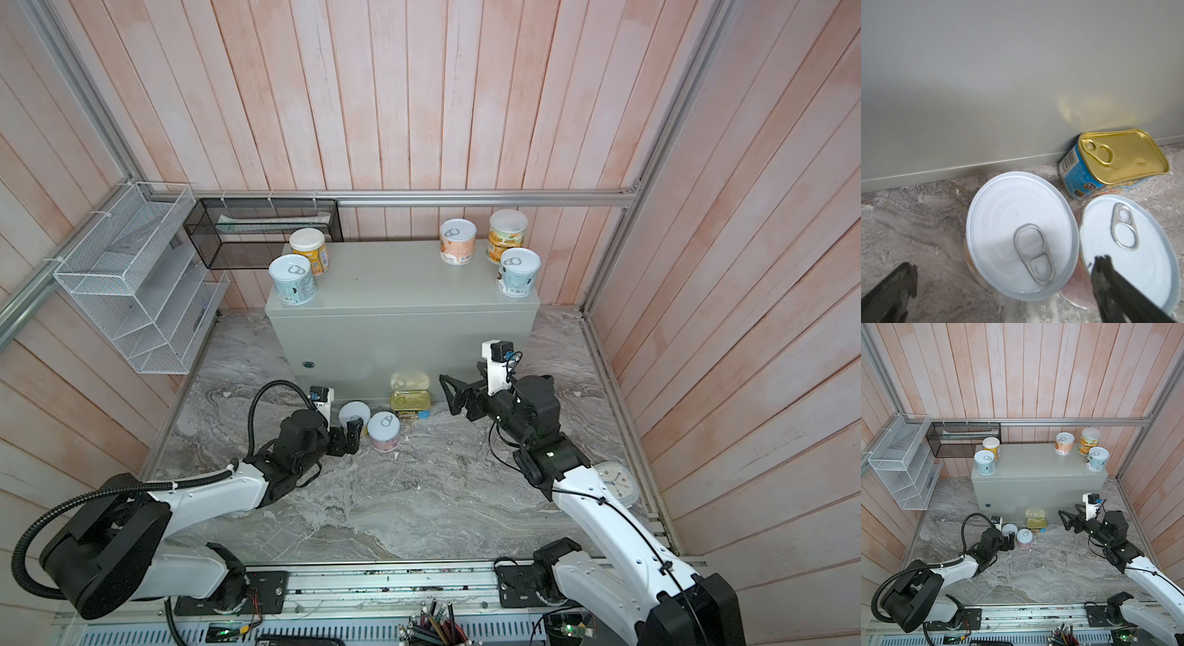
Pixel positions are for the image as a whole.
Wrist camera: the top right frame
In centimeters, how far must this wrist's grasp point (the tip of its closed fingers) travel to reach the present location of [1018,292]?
2.1

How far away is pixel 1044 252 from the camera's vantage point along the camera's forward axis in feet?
0.382

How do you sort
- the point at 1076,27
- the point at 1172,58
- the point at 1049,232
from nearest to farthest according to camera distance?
the point at 1076,27
the point at 1049,232
the point at 1172,58

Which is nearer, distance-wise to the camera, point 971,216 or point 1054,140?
point 971,216

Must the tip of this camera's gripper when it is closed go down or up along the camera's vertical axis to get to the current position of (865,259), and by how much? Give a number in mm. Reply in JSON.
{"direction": "down", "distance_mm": 19}

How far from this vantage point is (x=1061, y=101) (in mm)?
143

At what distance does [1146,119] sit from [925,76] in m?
0.227

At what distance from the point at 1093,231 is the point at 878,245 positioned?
0.169 meters

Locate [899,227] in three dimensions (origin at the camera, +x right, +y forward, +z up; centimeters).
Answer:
(-10.8, 14.5, -5.4)

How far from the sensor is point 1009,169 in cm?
20.7

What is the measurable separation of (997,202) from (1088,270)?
0.232ft

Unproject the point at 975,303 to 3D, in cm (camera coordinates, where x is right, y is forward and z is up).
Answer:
(-3.8, 13.8, -10.6)

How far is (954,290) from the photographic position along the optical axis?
137 mm

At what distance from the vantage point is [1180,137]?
1.024ft

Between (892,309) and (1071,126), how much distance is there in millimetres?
172

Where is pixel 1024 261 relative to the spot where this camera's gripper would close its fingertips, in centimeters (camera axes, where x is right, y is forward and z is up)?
(1.3, 1.8, -0.4)

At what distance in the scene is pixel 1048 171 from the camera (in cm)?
22.3

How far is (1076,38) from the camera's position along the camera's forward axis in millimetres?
103

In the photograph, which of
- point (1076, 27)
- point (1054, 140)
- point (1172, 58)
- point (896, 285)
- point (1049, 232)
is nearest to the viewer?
point (896, 285)

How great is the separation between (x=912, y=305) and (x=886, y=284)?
0.269 ft

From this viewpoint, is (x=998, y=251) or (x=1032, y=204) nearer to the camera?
(x=998, y=251)

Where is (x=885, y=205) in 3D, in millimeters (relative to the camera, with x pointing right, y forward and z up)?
(-124, 150, -37)

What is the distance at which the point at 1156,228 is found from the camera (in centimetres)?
15.3

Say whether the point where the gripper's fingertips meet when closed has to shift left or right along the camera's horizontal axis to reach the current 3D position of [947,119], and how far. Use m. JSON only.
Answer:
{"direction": "left", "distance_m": 0.038}

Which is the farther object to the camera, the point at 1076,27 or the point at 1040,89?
the point at 1040,89

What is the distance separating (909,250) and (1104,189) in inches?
7.57

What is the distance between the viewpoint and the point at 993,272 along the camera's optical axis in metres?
0.101
